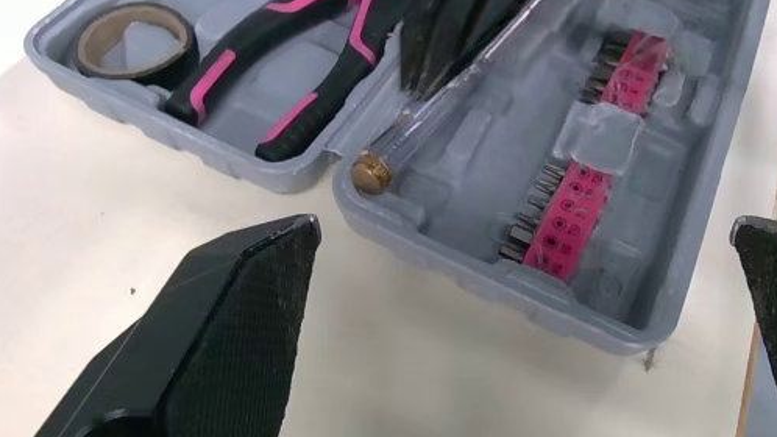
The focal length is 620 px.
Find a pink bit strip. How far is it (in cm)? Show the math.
Pixel: (576, 206)
Opposite edges: (546, 210), (592, 230)
Size in pixels = √((592 - 546)² + (230 - 210)²) = 50 px
Physical size ≈ 1.7 cm
Distance from the camera = focal length × physical size / size in pixels = 620 × 1.7 / 50 = 21.1 cm
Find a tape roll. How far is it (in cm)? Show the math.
Pixel: (103, 31)
Opposite edges: (79, 33), (196, 51)
Size in pixels = √((196 - 79)² + (51 - 33)²) = 118 px
Physical size ≈ 4.5 cm
Distance from the camera = focal length × physical size / size in pixels = 620 × 4.5 / 118 = 23.6 cm
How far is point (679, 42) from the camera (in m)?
0.268
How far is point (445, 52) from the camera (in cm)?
17.9
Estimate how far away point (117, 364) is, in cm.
6.1
